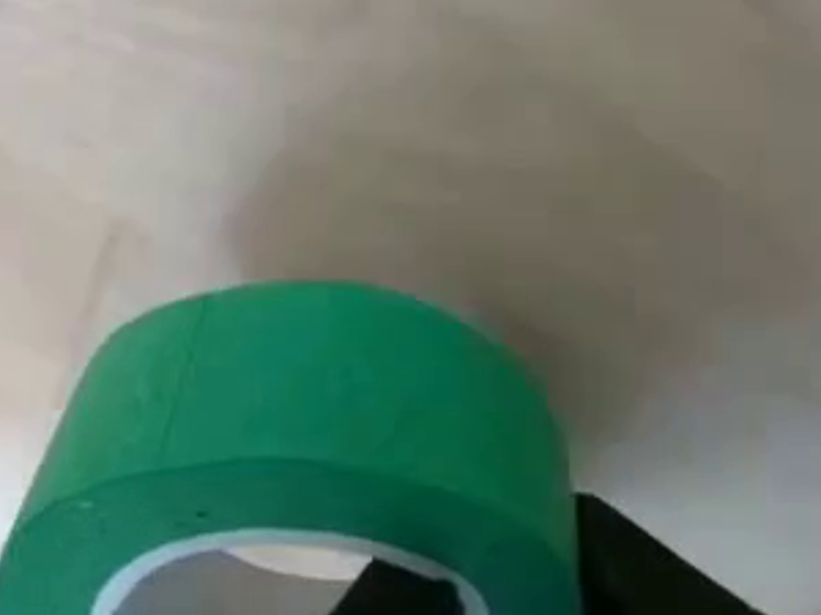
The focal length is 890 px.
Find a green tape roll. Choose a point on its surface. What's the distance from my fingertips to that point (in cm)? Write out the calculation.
Where the fingertips would meet: pixel (502, 531), depth: about 10.9 cm
Green tape roll: pixel (296, 405), depth: about 7.9 cm
Ahead = object depth - fingertip depth = 7.9 - 10.9 = -3.0 cm
Right of the fingertips: about -2.1 cm
Down from the fingertips: about -1.6 cm
Total distance = sqrt(ahead^2 + right^2 + down^2) = sqrt((-3.0)^2 + (-2.1)^2 + (-1.6)^2) = 4.0 cm
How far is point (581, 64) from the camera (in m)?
0.078
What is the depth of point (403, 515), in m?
0.078
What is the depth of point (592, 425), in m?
0.111
